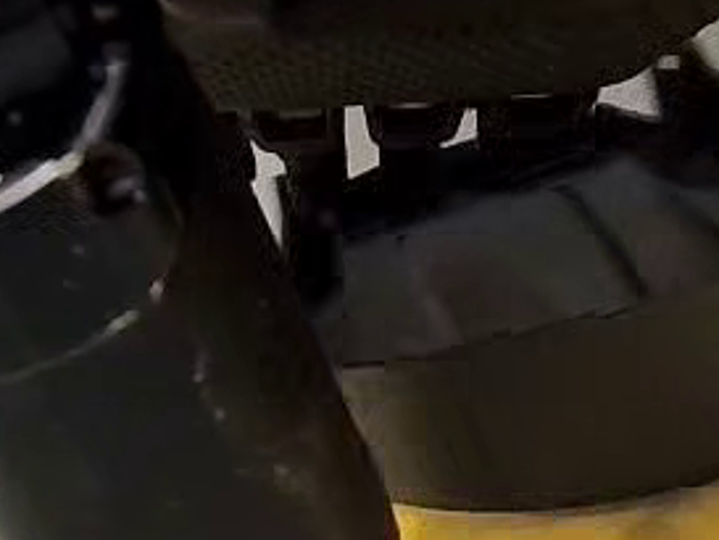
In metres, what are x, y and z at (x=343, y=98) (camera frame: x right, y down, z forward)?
(-0.002, -0.016, 0.079)

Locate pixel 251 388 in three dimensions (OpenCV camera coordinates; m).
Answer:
(-0.008, 0.009, 0.061)

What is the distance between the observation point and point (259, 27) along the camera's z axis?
0.201 feet

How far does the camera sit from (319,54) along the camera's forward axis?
0.067 metres

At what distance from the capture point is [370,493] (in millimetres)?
70

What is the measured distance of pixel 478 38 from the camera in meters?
0.068

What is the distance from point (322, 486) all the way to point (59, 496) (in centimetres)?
2.1

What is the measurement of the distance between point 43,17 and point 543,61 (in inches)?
1.68

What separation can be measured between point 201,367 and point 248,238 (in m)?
0.011

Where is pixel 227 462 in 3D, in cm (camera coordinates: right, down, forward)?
(-1.0, 1.5, 6.0)

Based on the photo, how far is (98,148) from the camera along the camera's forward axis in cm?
5.2

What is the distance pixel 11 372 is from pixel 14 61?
2.1 cm

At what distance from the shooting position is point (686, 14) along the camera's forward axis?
68 millimetres

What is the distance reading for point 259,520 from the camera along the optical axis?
0.204 feet

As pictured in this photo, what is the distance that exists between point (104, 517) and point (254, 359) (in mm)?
17

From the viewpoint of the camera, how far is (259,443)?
0.061 metres

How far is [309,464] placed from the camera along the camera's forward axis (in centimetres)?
6.5
